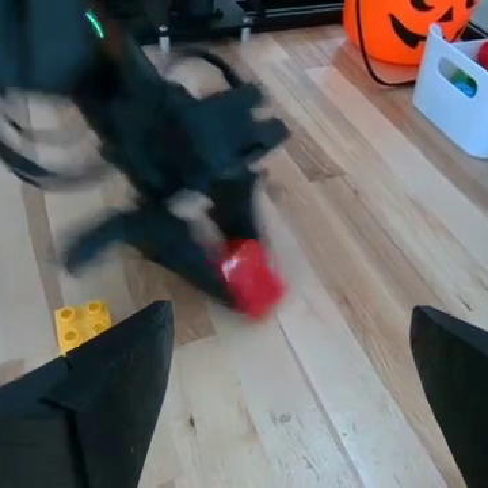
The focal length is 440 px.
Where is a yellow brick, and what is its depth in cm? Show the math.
Position in the image: (82, 320)
Edges: (57, 333), (108, 316)
Apparent span = sqrt((108 - 57)^2 + (333 - 316)^2) = 54 px
Real span ≈ 3.1 cm
Depth = focal length * real span / apparent span = 440 * 3.1 / 54 = 25.3 cm
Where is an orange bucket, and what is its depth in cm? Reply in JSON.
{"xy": [397, 21], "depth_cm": 50.3}
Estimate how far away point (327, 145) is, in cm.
43.9
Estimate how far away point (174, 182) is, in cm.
26.8
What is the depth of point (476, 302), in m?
0.327
